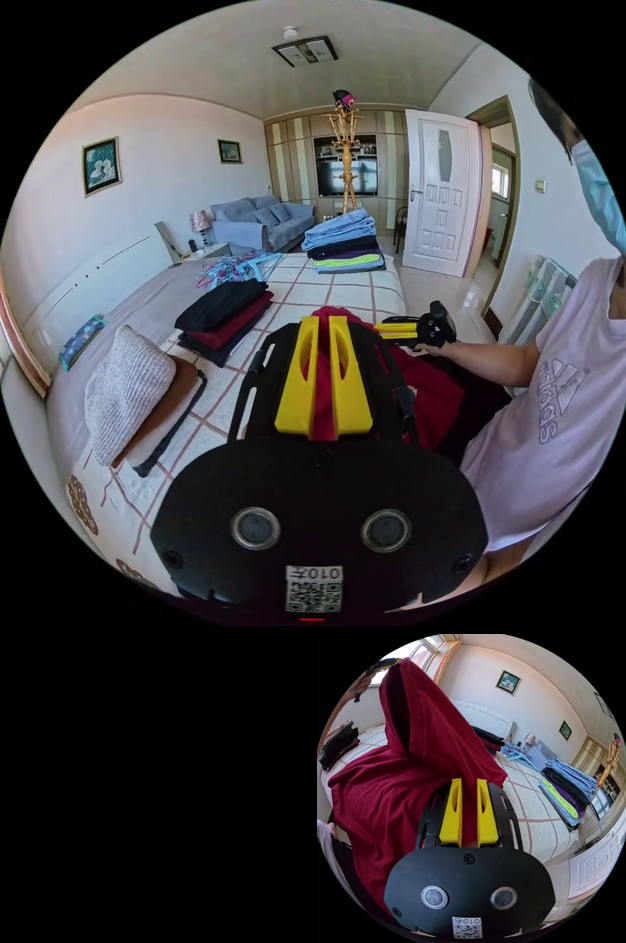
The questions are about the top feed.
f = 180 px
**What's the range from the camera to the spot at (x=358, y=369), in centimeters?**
about 8.3 centimeters

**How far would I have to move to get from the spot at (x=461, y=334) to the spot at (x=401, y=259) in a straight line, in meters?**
about 1.607 meters

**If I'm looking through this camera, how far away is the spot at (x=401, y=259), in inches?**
about 102.2 inches

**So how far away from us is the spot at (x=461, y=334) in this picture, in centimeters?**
about 139.4 centimeters

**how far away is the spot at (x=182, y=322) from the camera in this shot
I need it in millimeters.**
about 575 millimeters

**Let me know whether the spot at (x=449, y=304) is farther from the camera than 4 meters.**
no

